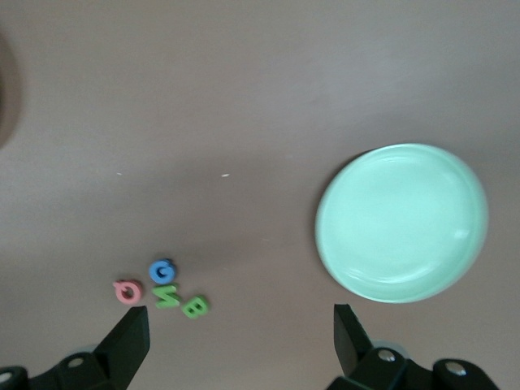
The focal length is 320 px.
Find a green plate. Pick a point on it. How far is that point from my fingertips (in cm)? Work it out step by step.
Where the fingertips would meet: at (241, 310), depth ≈ 16.4 cm
Green plate: at (401, 218), depth ≈ 39.4 cm
Ahead = object depth - fingertip depth = 39.4 - 16.4 = 23.0 cm
Right of the fingertips ≈ 18.7 cm
Down from the fingertips ≈ -3.1 cm
Straight-line distance = √(ahead² + right² + down²) = √(23.0² + 18.7² + (-3.1)²) = 29.8 cm
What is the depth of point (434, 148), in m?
0.354
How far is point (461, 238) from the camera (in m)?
0.387
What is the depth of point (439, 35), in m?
0.354
